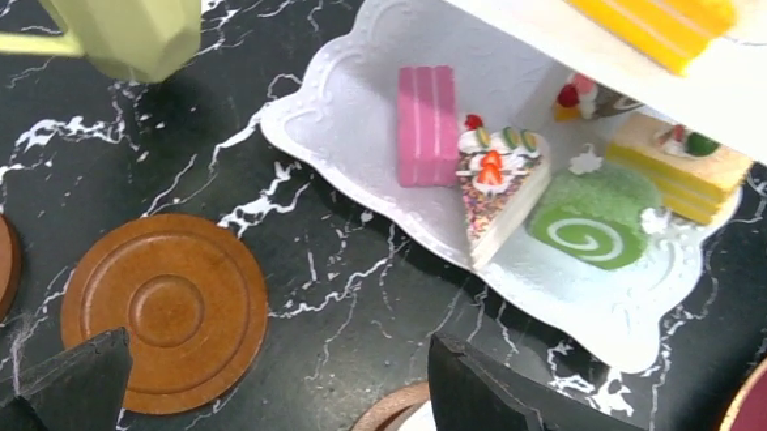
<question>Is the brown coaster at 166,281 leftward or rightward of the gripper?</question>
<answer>It's left for the brown coaster at 166,281.</answer>
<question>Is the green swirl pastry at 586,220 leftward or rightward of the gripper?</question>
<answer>It's right for the green swirl pastry at 586,220.</answer>
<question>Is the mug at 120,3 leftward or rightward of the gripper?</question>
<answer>It's left for the mug at 120,3.</answer>
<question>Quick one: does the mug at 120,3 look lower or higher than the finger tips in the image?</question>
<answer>The mug at 120,3 is higher in the image.</answer>
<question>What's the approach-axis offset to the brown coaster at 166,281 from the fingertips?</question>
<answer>0.116 m.</answer>
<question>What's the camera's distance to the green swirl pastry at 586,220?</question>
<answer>That's 0.290 m.</answer>
